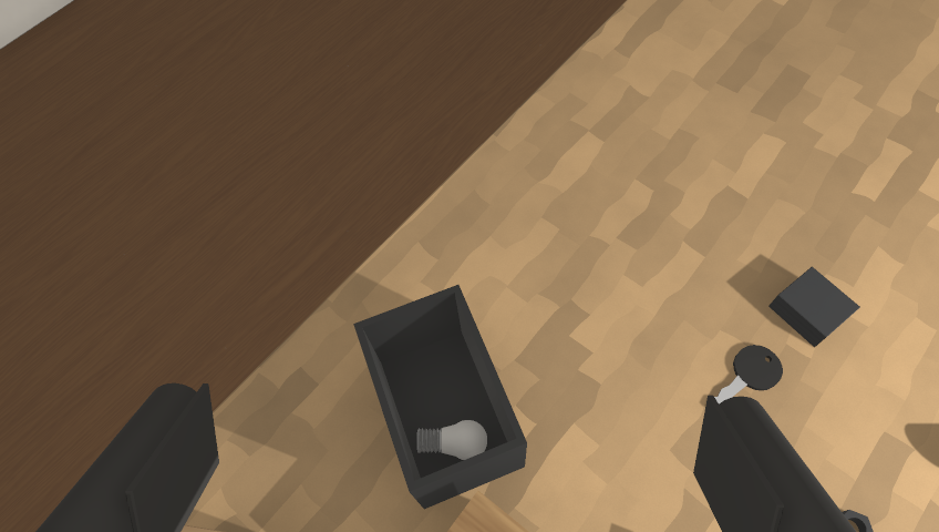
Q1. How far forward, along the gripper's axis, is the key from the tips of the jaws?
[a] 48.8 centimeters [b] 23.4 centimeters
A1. [b] 23.4 centimeters

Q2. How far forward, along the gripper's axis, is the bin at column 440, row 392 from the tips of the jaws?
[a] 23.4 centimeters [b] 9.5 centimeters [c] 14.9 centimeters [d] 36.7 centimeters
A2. [a] 23.4 centimeters

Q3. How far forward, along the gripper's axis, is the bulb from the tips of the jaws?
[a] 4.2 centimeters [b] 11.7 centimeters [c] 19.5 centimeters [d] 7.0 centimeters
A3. [c] 19.5 centimeters

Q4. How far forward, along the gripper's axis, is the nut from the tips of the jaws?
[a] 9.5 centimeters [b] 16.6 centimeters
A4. [b] 16.6 centimeters

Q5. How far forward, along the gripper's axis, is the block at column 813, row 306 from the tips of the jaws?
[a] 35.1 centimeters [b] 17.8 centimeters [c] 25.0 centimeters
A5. [c] 25.0 centimeters

